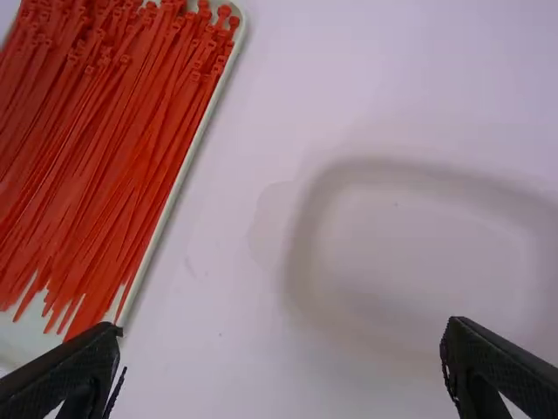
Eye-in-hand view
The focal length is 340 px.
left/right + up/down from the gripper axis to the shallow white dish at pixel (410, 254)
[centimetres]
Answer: right 9.5 cm, down 6.5 cm
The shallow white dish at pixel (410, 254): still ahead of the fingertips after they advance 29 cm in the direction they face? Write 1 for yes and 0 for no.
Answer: 0
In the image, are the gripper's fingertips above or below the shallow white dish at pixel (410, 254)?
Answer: below
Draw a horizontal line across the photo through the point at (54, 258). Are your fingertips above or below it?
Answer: below
